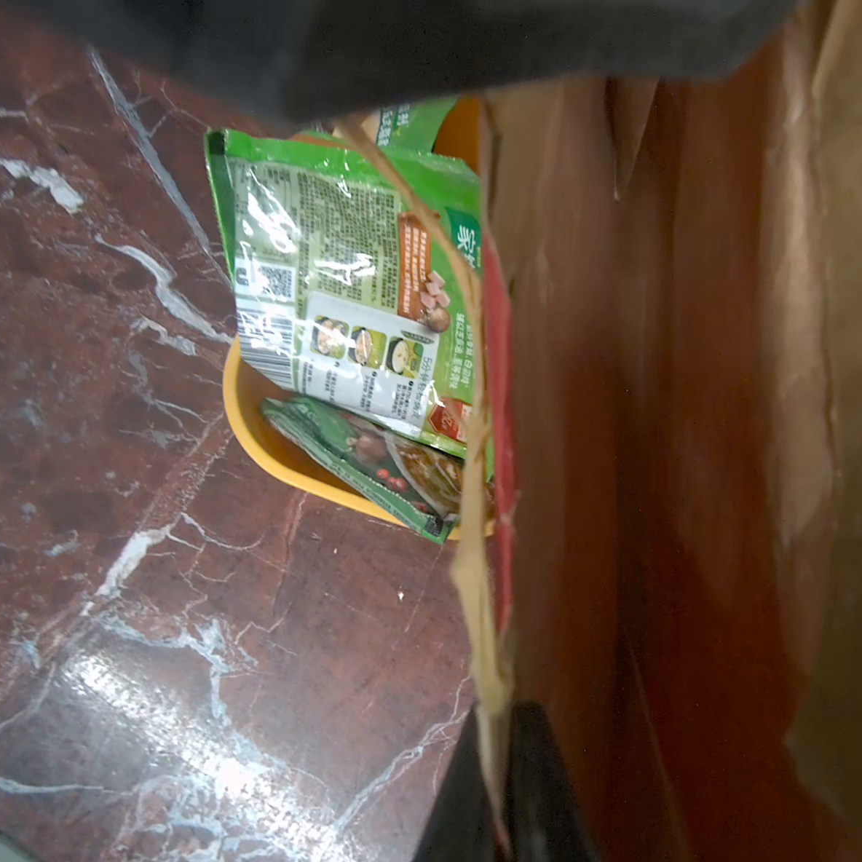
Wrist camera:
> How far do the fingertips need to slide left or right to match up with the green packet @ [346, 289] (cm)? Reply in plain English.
Taken left-right from the claw, the green packet @ [346, 289] is located 7.4 cm left.
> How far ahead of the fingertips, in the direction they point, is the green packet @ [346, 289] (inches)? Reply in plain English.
The axial distance from the jaws to the green packet @ [346, 289] is 6.6 in.
